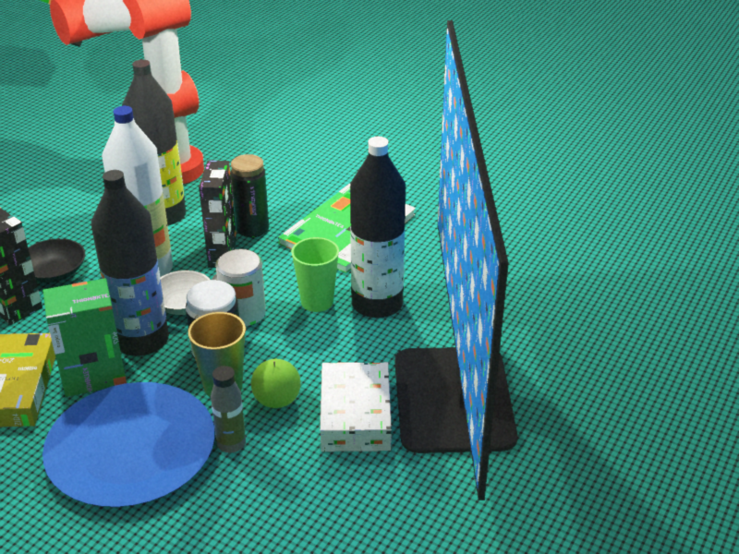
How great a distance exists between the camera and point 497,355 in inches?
45.10

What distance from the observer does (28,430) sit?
60.80 inches

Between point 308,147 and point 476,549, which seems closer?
point 476,549

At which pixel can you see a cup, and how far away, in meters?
(218,335), 1.599 meters

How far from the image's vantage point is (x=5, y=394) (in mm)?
1551

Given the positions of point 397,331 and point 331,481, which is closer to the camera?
point 331,481

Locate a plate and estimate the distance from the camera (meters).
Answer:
(128, 444), 1.517 meters

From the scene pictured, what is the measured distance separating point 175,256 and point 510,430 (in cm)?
70.8

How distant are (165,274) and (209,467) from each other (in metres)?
0.424

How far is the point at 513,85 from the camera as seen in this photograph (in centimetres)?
240.8

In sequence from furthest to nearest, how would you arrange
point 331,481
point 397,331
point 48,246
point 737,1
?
point 737,1 > point 48,246 > point 397,331 > point 331,481

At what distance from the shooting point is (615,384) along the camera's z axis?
5.323 feet

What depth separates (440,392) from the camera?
159.3cm

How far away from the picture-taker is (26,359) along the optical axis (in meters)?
1.612

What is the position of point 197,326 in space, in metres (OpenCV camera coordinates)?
(-0.257, 0.074, 1.569)

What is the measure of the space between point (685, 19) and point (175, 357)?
1709mm

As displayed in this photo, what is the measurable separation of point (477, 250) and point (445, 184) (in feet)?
1.214

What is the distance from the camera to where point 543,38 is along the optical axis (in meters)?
2.607

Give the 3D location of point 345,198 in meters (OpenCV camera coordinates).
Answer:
(-0.047, -0.151, 2.008)
